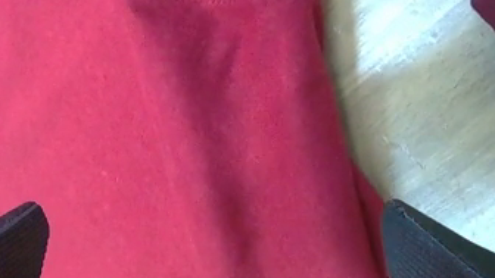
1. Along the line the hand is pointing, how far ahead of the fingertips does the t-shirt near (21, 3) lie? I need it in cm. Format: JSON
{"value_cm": 15}
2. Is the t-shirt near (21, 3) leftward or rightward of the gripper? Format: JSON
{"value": "left"}
